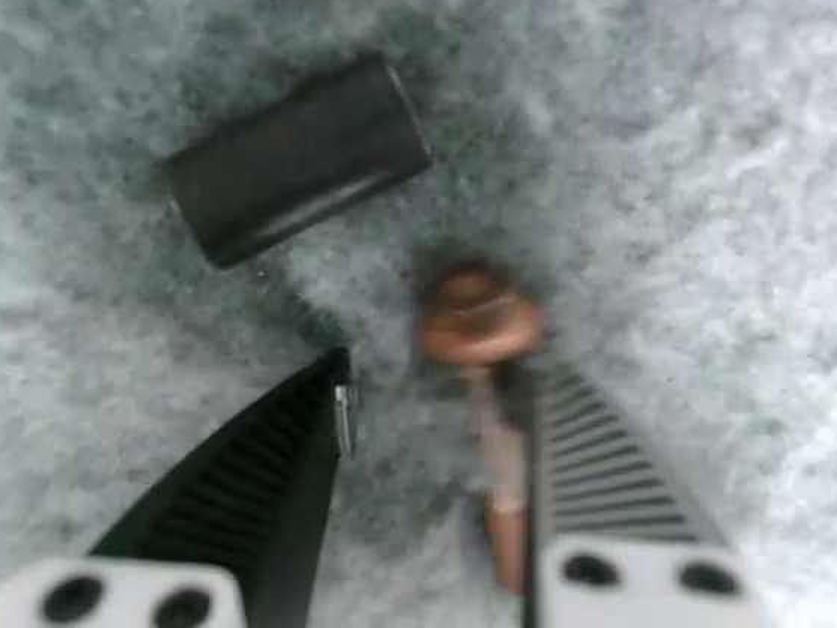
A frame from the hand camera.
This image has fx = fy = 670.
Prompt: the loose black sleeve at (296, 157) how wide
(Unit: centimetres)
Response: 1.7

Prompt: Actual length of the loose black sleeve at (296, 157), please. (Unit: centimetres)
Response: 3.3

Prompt: How far off is the copper bolt at (486, 361) from whoever took this picture (centimetres)?
Response: 10.8

